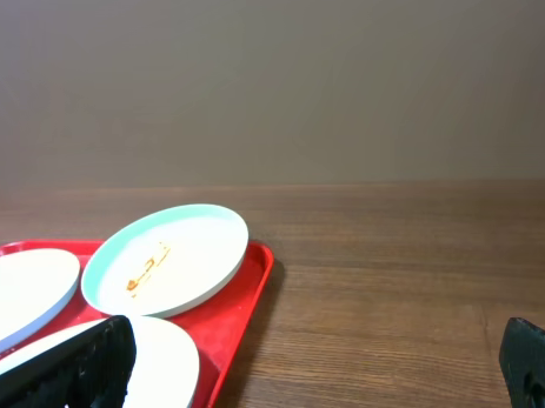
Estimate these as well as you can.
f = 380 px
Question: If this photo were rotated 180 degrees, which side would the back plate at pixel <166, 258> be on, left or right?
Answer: Right

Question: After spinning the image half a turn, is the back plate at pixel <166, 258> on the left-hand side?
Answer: No

